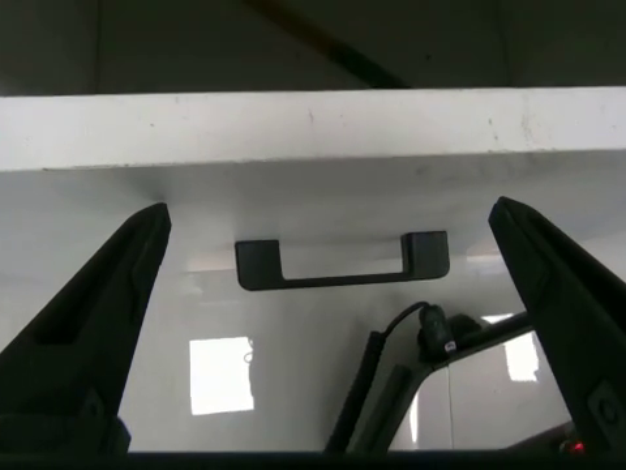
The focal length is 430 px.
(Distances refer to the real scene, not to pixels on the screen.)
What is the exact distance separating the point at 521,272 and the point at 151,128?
0.099m

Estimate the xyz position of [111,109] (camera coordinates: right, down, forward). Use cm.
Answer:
(-4.9, -3.0, 10.1)

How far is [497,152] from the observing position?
0.104 metres

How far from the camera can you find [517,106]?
0.350 ft

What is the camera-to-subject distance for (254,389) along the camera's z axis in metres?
0.605

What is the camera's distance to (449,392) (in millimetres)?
400

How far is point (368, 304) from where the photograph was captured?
0.634 m

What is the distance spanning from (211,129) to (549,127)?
83 mm

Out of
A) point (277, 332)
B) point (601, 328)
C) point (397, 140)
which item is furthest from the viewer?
point (277, 332)

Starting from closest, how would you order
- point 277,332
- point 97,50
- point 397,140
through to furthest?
point 397,140
point 97,50
point 277,332

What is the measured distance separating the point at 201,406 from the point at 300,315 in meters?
0.189

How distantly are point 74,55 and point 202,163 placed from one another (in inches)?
9.03

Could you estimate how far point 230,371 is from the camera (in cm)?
59.9

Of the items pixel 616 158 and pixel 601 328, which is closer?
pixel 601 328

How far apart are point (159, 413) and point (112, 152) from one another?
57.4 cm

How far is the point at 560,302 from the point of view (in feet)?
0.312

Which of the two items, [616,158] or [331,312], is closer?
[616,158]

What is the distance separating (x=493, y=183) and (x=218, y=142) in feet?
0.271

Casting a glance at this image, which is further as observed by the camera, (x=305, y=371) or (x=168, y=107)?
(x=305, y=371)

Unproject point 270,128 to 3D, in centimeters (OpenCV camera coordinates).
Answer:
(-1.0, -2.5, 10.1)

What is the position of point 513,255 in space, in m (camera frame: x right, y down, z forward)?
(0.054, 0.006, 0.115)

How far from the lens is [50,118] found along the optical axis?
3.97 inches

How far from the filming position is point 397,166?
10.9 cm
